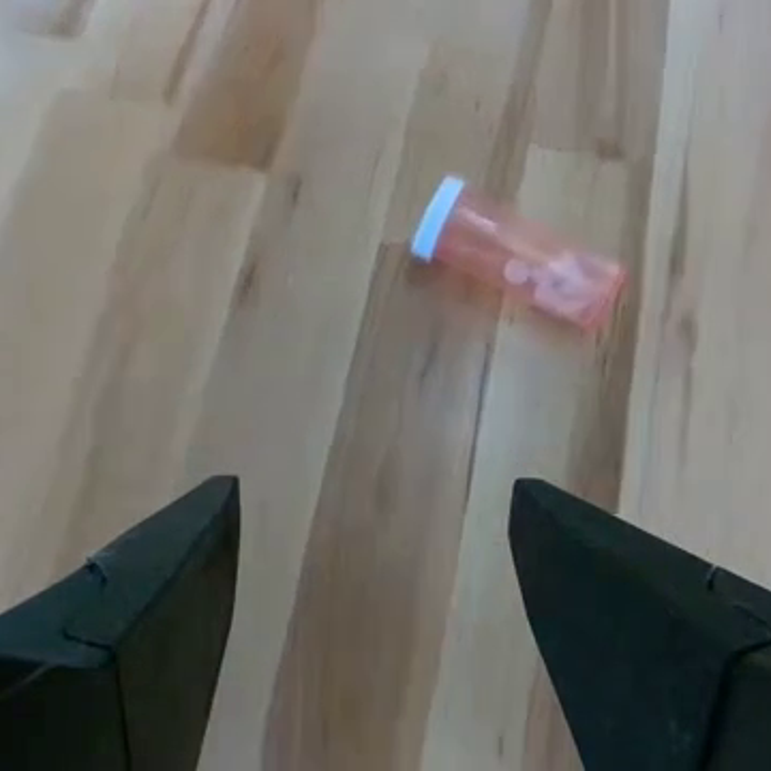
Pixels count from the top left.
[INFO] the pink-orange bottle at (476, 236) max extent: 6.5 centimeters
[INFO] straight-line distance the white cap at (446, 193) to the pink-orange bottle at (476, 236): 1.7 centimeters
[INFO] depth at the pink-orange bottle at (476, 236): 21.9 centimeters
[INFO] camera-to-white cap at (446, 193) distance: 21.2 centimeters
